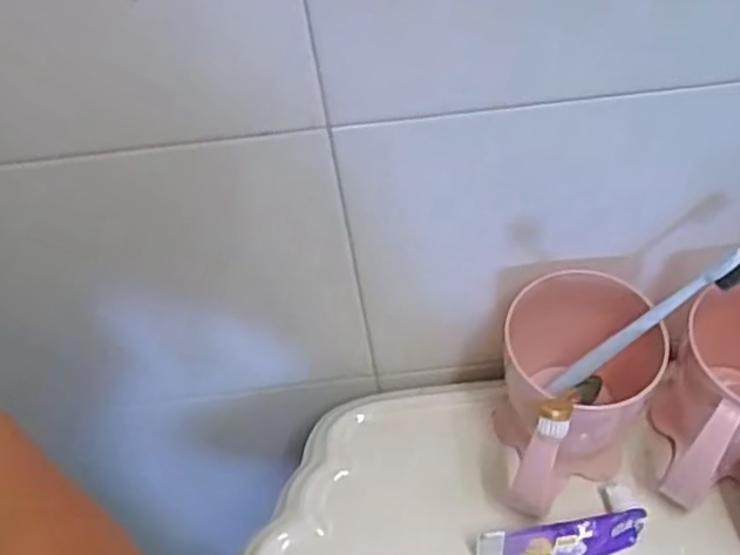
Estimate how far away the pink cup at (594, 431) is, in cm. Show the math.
Opposite edges: (544, 275), (542, 517)
Real size ≈ 15.1 cm
Size in pixels = sqrt((544 - 542)^2 + (517 - 275)^2) = 242 px
Focal length ≈ 820 px
Distance = focal length * real size / size in pixels = 820 * 15.1 / 242 = 51.2 cm
